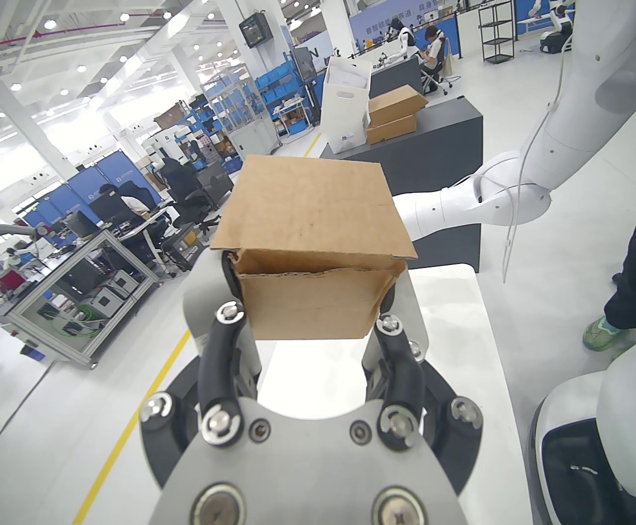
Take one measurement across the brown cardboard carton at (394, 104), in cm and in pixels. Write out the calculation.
Real size ≈ 21.4 cm
Endpoints: (369, 113), (421, 95)
Size in the image = √((421 - 369)² + (113 - 95)²) = 55 px
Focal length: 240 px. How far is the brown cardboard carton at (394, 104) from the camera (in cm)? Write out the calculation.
Distance = focal length · real size / size in the image = 240 · 21.4 / 55 = 93.4 cm
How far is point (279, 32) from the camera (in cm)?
528.6
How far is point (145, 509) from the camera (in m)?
1.141
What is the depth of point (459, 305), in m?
0.616
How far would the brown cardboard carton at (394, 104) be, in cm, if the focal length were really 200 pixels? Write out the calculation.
Distance = focal length · real size / size in the image = 200 · 21.4 / 55 = 77.8 cm
